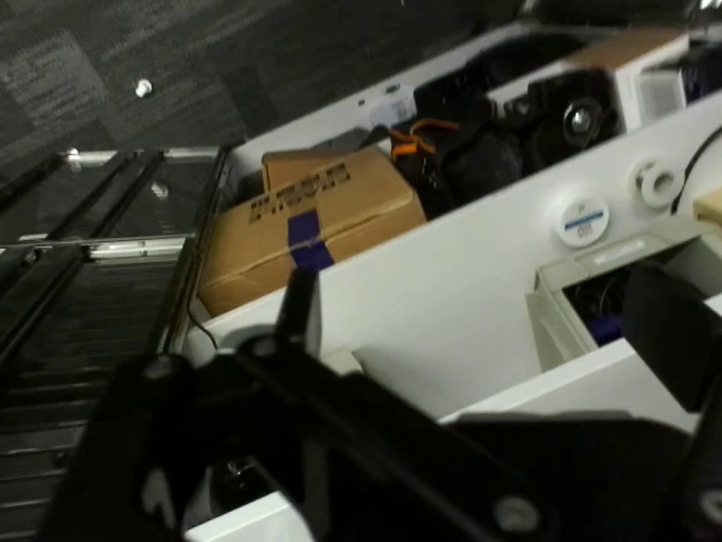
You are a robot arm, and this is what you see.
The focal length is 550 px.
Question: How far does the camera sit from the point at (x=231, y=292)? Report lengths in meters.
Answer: 0.787 m

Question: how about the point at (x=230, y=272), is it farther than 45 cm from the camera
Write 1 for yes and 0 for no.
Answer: 1

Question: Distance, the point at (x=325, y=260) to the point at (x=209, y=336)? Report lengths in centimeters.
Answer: 19.3 cm

